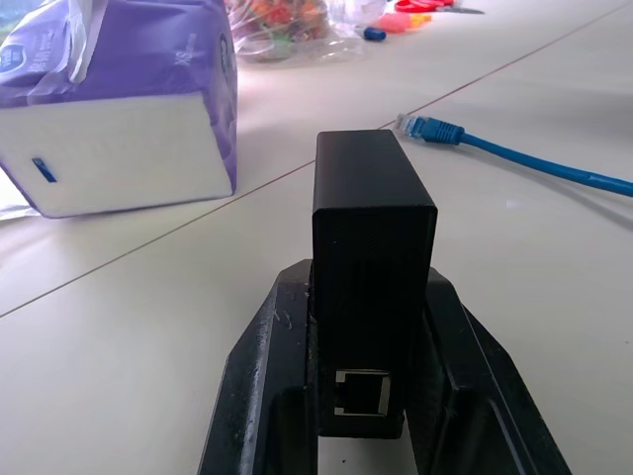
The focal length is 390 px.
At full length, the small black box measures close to 7.0 cm.
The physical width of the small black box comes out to 1.9 cm.
